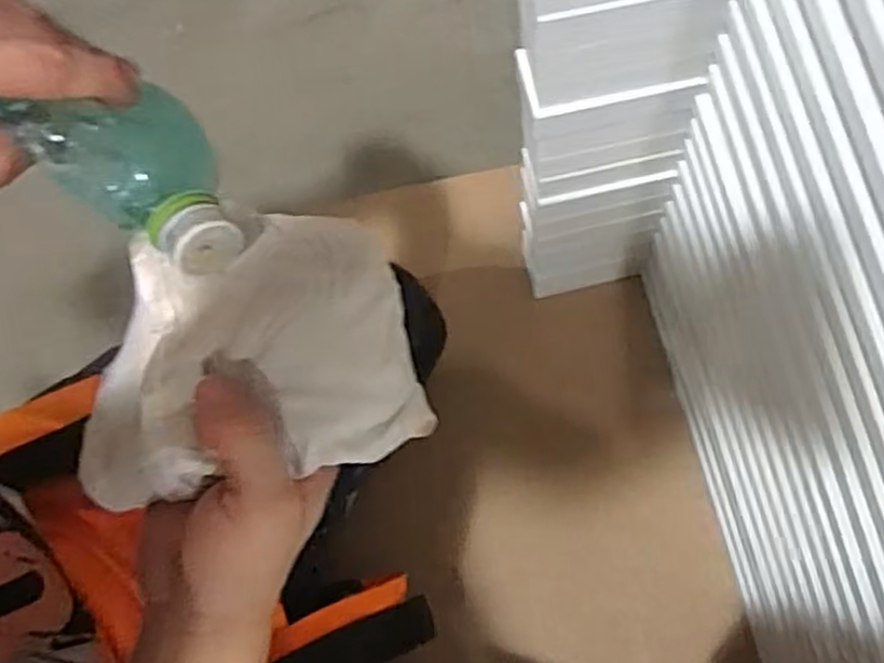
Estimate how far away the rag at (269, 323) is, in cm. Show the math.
Edge pixels: (84, 428), (437, 426)
Actual size: about 15.1 cm
Apparent size = sqrt((437 - 84)^2 + (428 - 426)^2) = 353 px
Focal length: about 810 px
Depth = focal length * actual size / apparent size = 810 * 15.1 / 353 = 34.6 cm
